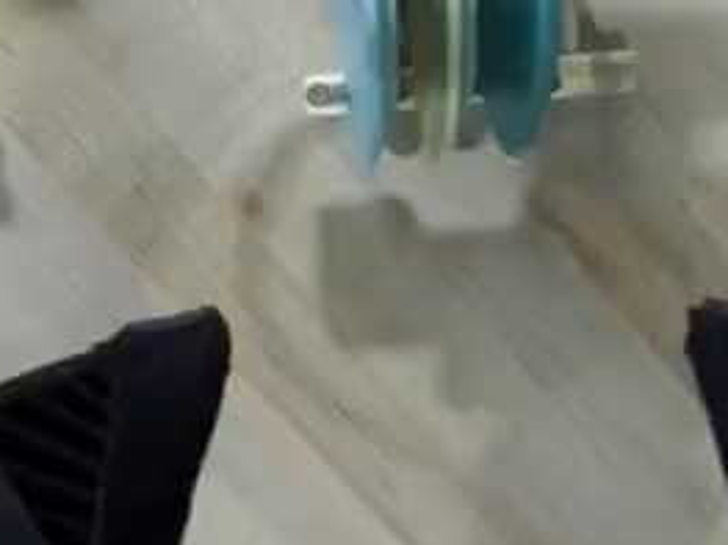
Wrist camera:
Pixel column 391, row 239 has a depth from the camera of 41.1 cm.
Along the camera's viewing axis, the dish rack near column 588, row 56 is 37.6 cm out.
The distance from the camera to pixel column 441, row 419 comes out to 42.6 cm.
In this image, the depth of pixel column 585, row 255 is roughly 40.6 cm.
The 3D distance between the dish rack near column 588, row 56 and pixel column 585, row 255 comes to 8.1 cm.
Straight-line distance, pixel column 444, row 430 to pixel column 441, row 419: 0.5 cm.
The camera sees pixel column 444, row 430 at a depth of 42.7 cm.
